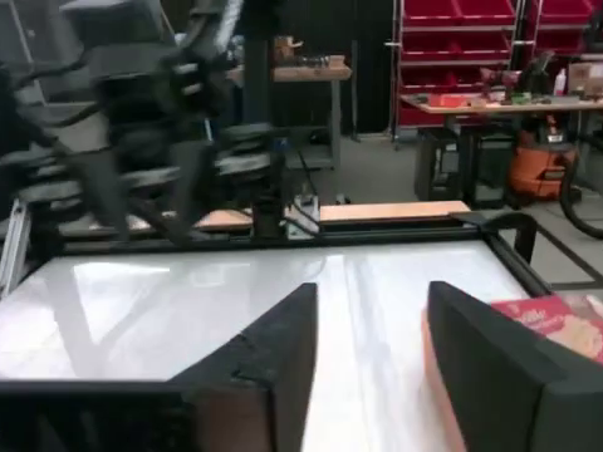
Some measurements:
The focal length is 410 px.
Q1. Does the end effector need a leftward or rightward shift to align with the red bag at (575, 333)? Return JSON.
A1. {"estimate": "right"}

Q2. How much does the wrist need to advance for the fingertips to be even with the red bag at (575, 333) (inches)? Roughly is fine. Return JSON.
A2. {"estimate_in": 8}

